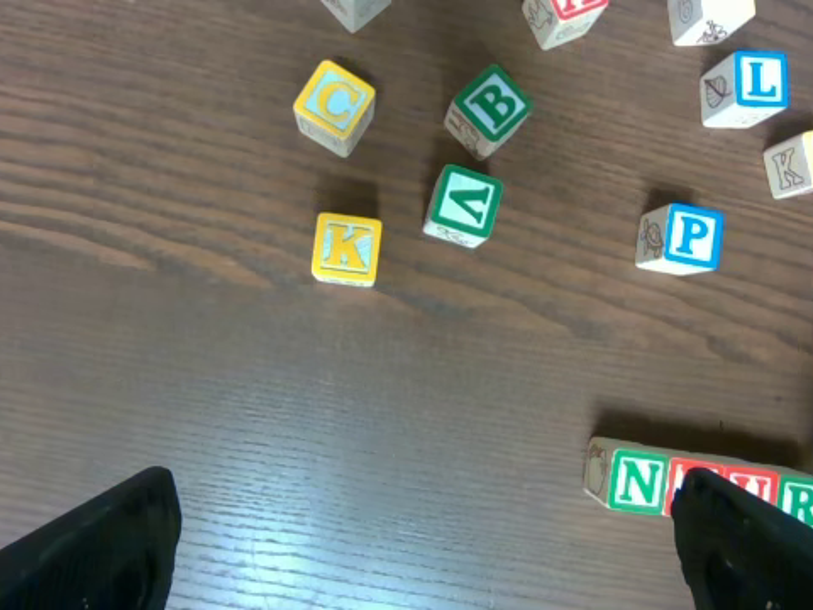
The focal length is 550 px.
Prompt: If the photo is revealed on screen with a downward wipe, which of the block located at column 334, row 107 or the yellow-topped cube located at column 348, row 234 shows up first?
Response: the block

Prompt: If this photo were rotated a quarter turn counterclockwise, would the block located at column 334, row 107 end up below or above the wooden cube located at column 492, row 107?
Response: below

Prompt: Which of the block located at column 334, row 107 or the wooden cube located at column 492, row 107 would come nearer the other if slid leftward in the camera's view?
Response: the wooden cube

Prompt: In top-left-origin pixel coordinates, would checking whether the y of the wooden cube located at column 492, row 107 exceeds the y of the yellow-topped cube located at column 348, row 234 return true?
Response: no

